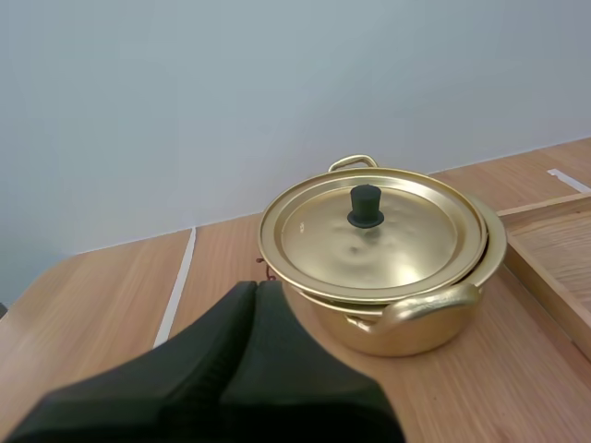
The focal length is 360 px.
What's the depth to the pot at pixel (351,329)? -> 0.239 m
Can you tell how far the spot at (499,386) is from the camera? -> 0.226 m
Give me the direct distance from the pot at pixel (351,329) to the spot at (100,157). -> 0.376 m
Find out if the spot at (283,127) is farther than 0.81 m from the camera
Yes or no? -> no
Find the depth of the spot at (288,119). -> 0.430 m
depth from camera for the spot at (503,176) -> 0.435 m
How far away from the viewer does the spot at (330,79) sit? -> 0.409 m
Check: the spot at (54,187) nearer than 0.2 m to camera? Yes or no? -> no
